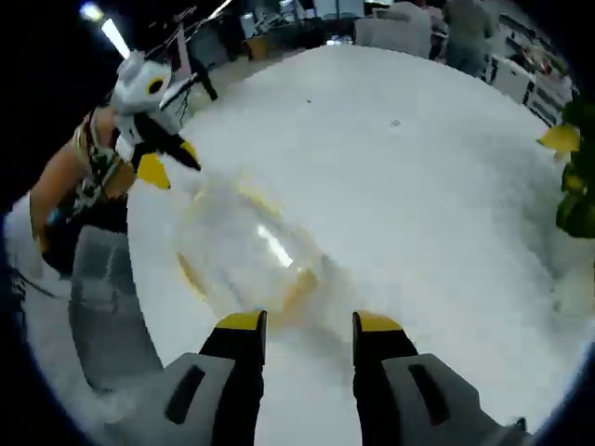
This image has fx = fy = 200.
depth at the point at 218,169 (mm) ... 365
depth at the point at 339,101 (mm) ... 381
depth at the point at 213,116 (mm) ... 541
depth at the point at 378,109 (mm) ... 339
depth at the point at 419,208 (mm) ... 220
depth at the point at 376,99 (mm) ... 359
